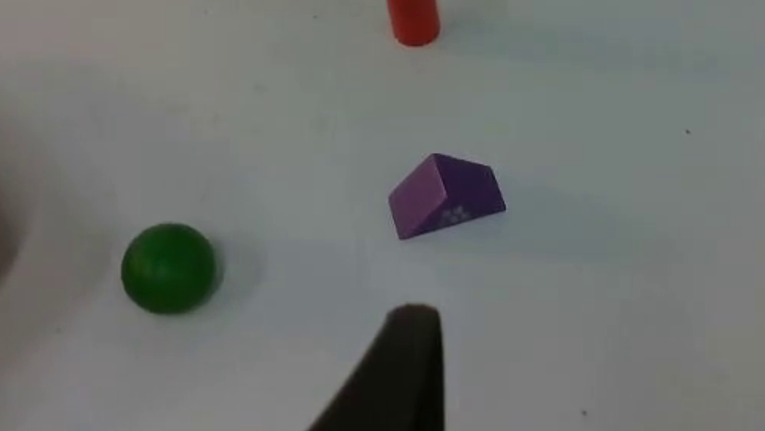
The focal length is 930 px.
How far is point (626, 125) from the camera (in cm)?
52.7
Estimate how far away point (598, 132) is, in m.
0.52
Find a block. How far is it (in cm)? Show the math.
Pixel: (448, 190)
Endpoints: (389, 205), (494, 175)
Span in pixels = √((494 - 389)² + (205 - 175)²) = 109 px
Actual span ≈ 5.8 cm
Distance from the camera = focal length · actual span / span in pixels = 930 · 5.8 / 109 = 49.5 cm
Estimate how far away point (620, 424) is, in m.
0.42
